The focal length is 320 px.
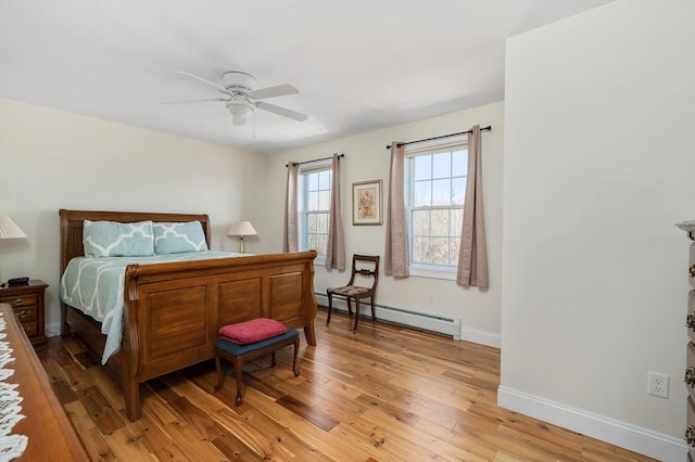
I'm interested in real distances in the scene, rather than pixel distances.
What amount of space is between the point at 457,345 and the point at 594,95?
2399 millimetres

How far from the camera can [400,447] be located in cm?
173

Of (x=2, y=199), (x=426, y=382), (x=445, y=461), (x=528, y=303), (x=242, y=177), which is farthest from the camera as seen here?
(x=242, y=177)

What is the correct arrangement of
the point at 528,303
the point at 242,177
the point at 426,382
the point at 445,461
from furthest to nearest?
1. the point at 242,177
2. the point at 426,382
3. the point at 528,303
4. the point at 445,461

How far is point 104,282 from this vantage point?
2.39 meters

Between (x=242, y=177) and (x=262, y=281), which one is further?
(x=242, y=177)

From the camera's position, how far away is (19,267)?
324 centimetres

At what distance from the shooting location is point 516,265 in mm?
2068

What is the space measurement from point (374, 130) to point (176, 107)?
2.28 meters

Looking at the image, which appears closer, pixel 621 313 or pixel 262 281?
pixel 621 313

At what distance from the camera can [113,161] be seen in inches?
151

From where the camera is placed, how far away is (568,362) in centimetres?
191

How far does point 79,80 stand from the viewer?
272cm

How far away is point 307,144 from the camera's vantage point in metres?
4.86

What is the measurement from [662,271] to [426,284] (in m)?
2.19

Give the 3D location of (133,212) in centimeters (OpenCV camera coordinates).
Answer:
(-269, -24, 399)

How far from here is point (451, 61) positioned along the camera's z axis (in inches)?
94.6

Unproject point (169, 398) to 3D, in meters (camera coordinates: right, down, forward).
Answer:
(-1.22, 1.15, 2.18)

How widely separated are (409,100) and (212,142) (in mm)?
3091

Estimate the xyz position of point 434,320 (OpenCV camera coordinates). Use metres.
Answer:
(0.97, 0.99, 3.52)

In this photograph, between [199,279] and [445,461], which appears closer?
[445,461]

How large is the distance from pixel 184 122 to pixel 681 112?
4.31 meters

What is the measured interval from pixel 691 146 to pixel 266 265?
2850 millimetres
